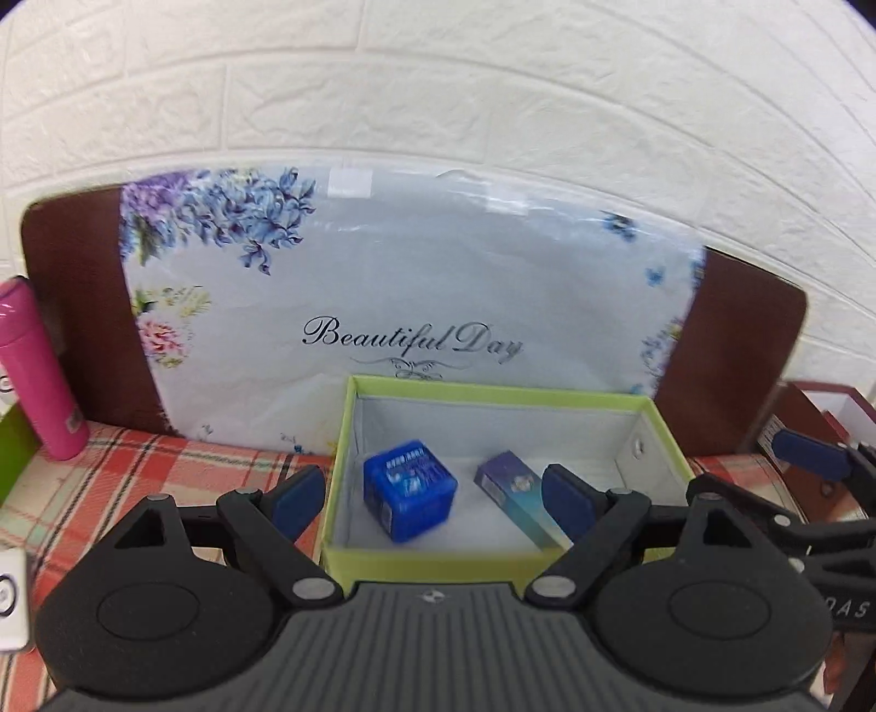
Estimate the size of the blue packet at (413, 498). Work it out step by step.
Physical span ~ 7.0 cm
Opposite edges: (388, 450), (429, 528)
Apparent span = sqrt((429 - 388)**2 + (528 - 450)**2) = 88 px
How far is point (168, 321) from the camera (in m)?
0.283
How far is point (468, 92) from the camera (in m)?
0.233
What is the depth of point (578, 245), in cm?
27.7
